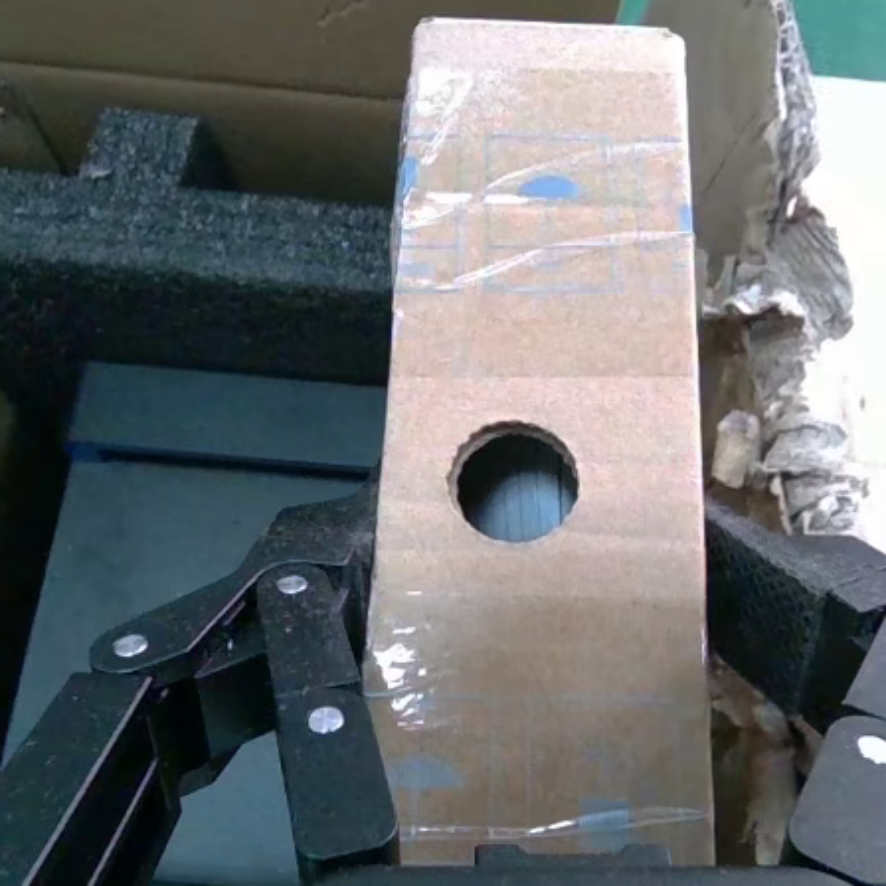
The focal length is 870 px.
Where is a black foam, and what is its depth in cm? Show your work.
Pixel: (119, 265)
Edges: (125, 111), (156, 365)
Apparent size = √((156 - 125)² + (365 - 111)²) = 256 px
Real size ≈ 11.0 cm
Depth = focal length × real size / apparent size = 870 × 11.0 / 256 = 37.4 cm
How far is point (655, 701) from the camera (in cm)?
11.9
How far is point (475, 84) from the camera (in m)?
0.14
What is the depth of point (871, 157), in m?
1.39
